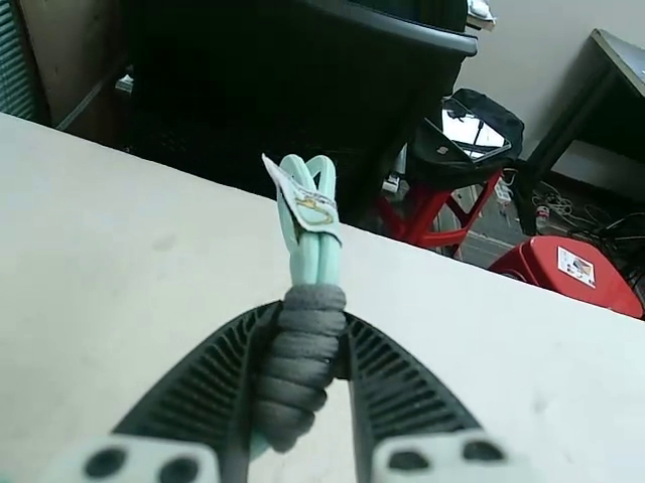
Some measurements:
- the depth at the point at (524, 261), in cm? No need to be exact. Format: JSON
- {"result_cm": 132}
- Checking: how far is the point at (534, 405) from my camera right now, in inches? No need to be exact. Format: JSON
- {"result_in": 18}
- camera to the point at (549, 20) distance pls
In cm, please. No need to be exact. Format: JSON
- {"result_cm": 195}
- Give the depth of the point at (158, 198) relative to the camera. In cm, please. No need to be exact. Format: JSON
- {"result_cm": 44}
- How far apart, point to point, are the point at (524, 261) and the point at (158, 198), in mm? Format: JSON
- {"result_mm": 1143}
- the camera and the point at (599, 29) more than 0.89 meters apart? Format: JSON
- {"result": true}
